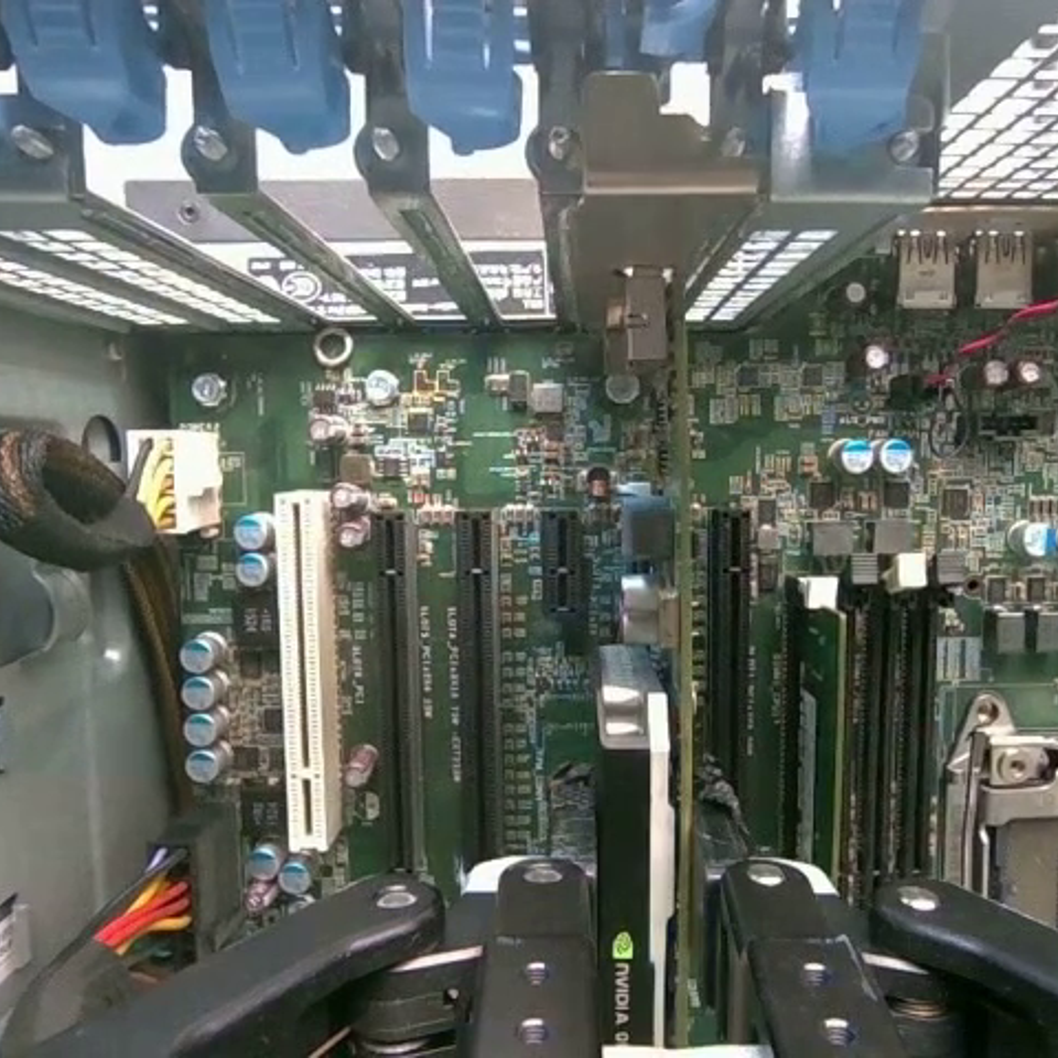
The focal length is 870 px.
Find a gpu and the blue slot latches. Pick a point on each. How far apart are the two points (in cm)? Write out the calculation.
Gpu: at (640, 816), depth: about 12.8 cm
Blue slot latches: at (270, 65), depth: about 8.7 cm
Difference in the image plane: about 9.7 cm
Depth difference = 12.8 - 8.7 = 4.1 cm
Total distance = sqrt(difference in the image plane^2 + depth difference^2) = sqrt(9.7^2 + 4.1^2) = 10.5 cm
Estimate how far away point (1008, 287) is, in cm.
19.7
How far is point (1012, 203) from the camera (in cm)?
17.6
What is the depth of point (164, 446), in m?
0.189
